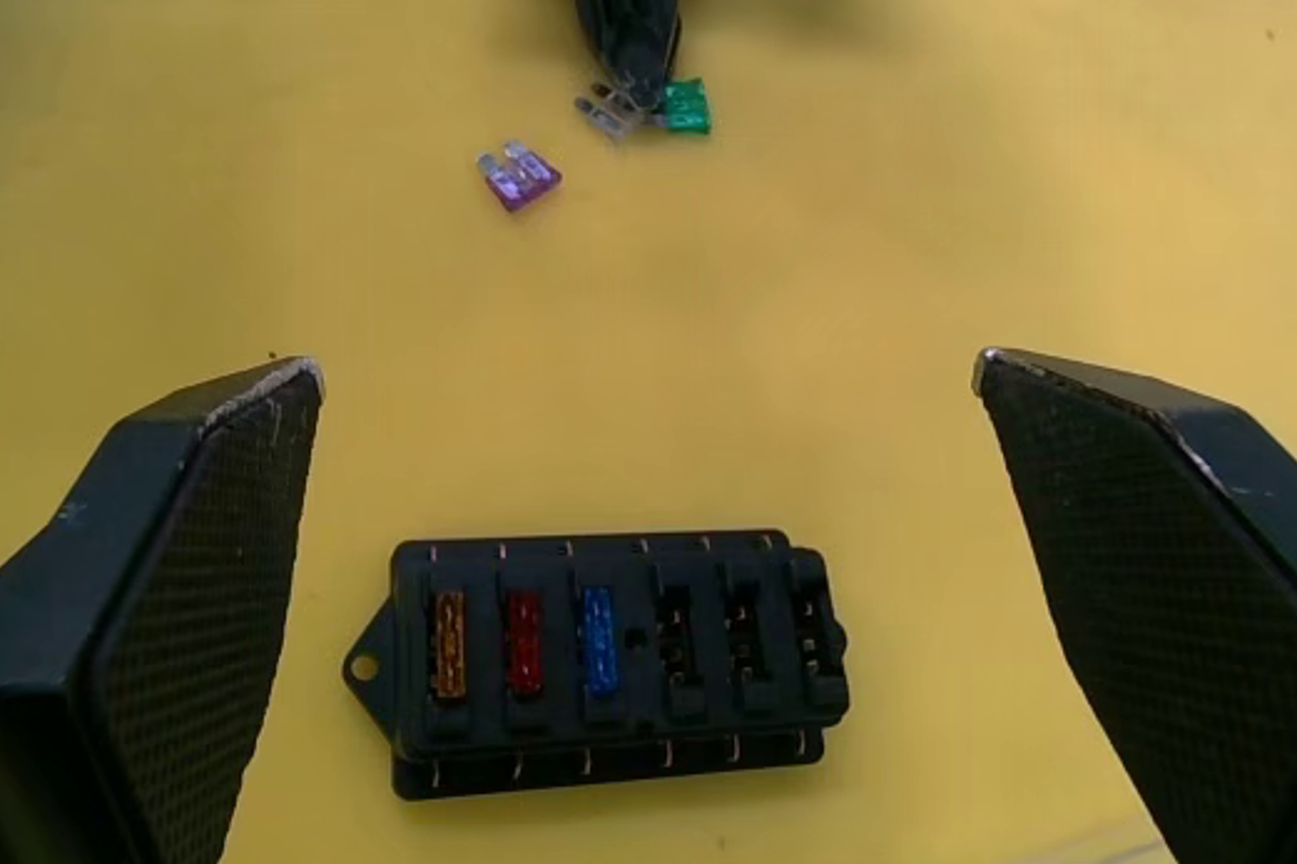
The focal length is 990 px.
Query: Tell me how long the black fuse box at 616,668 is, end to end.
[A] 0.105 m [B] 0.453 m [C] 0.218 m [D] 0.050 m
Result: A
Query: How broad is the black fuse box at 616,668?
[A] 0.023 m [B] 0.049 m
Result: B
Query: I'd like to know which is nearer the camera: the black fuse box at 616,668 or the purple fuse at 519,173.
[A] the purple fuse [B] the black fuse box
Result: B
Query: I'm wondering how far the purple fuse at 519,173 is from the black fuse box at 616,668.
[A] 0.137 m [B] 0.091 m [C] 0.061 m
Result: A
